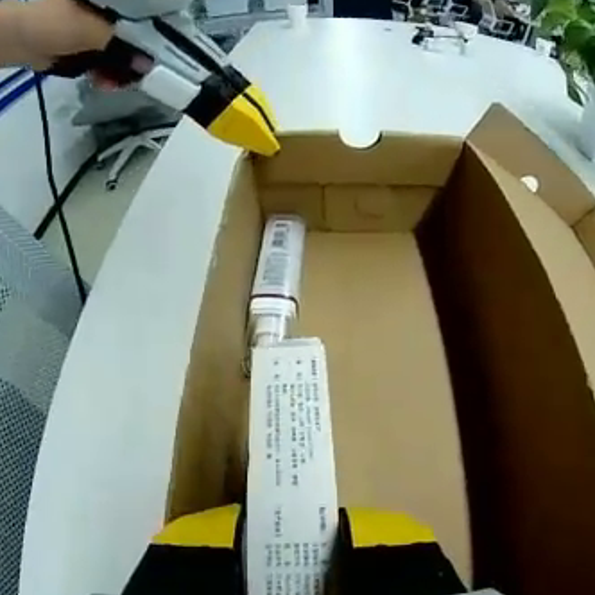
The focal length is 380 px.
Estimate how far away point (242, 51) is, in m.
0.72
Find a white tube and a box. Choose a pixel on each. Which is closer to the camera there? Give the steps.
White tube: pixel (278, 260), depth ≈ 23.6 cm
Box: pixel (533, 386), depth ≈ 15.2 cm
Comparison: 15.2 < 23.6
Answer: box
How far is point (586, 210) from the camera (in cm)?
24.6
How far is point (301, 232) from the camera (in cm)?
25.8
